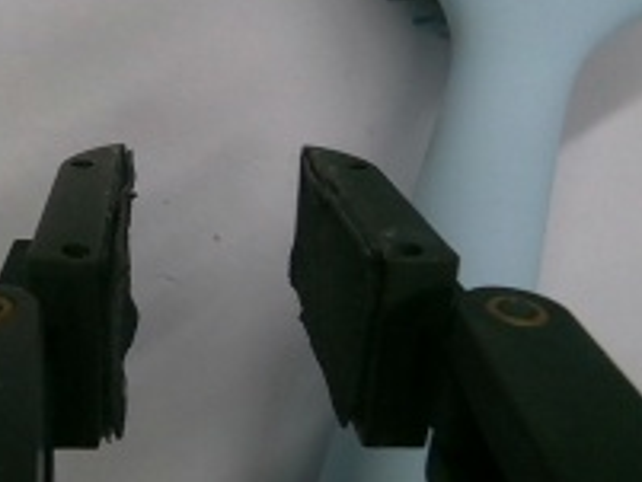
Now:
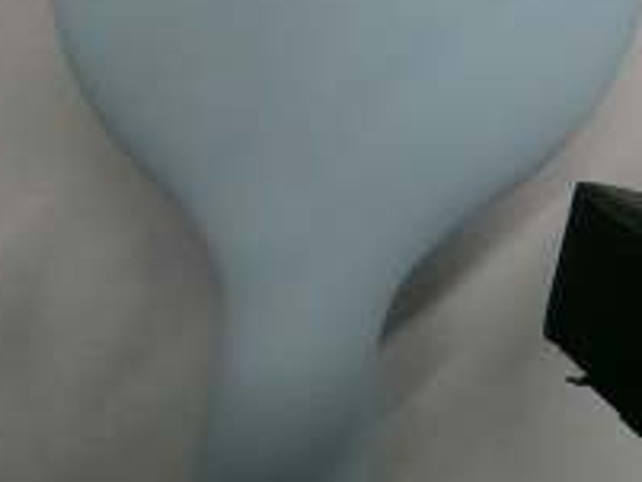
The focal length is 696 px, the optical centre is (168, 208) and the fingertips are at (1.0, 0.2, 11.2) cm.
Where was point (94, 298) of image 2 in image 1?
[309, 97]
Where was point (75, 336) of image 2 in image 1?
[288, 128]
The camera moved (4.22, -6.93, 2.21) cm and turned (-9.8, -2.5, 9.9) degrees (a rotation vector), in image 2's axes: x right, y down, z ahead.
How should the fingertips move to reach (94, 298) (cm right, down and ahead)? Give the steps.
In image 1: (309, 97)
Lens distortion: small
With the camera's turn undone = (309, 97) rotated by (9.8, 2.5, -9.9) degrees = (315, -58)
Shift in y = -58 − 298 = -356 px
Pixels from centre = -58 − 208 = -266 px
Depth = (focal length × move down − pixels from centre × move ahead) ÷ shift = (696 × (-6.93) − (-266) × 2.21) ÷ (-356) = (-4823.28 − (-587.86)) ÷ (-356) = -4235.42 ÷ (-356) = 11.9 cm
Right of the camera = (x − centre x) × depth ÷ focal length = (94 − 168) × 11.9 ÷ 696 = -1.3 cm
Down from the camera = (y − centre y) × depth ÷ focal length = (298 − 208) × 11.9 ÷ 696 = 1.5 cm
Offset = (right, down, depth) − fingertips = (-1.3, 1.5, 11.9) − (1.0, 0.2, 11.2) = (-2.3, 1.3, 0.7) cm
If I closed now, would that point be between the fingertips? maybe
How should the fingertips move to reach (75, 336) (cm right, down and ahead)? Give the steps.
In image 1: (288, 128)
Lens distortion: small
With the camera's turn undone = (288, 128) rotated by (9.8, 2.5, -9.9) degrees = (298, -20)
Shift in y = -20 − 336 = -356 px
Pixels from centre = -20 − 208 = -228 px
Depth = (focal length × move down − pixels from centre × move ahead) ÷ shift = (696 × (-6.93) − (-228) × 2.21) ÷ (-356) = (-4823.28 − (-503.88)) ÷ (-356) = -4319.4 ÷ (-356) = 12.1 cm
Right of the camera = (x − centre x) × depth ÷ focal length = (75 − 168) × 12.1 ÷ 696 = -1.6 cm
Down from the camera = (y − centre y) × depth ÷ focal length = (336 − 208) × 12.1 ÷ 696 = 2.2 cm
Offset = (right, down, depth) − fingertips = (-1.6, 2.2, 12.1) − (1.0, 0.2, 11.2) = (-2.6, 2.0, 0.9) cm
If I closed now, would that point be between the fingertips? no
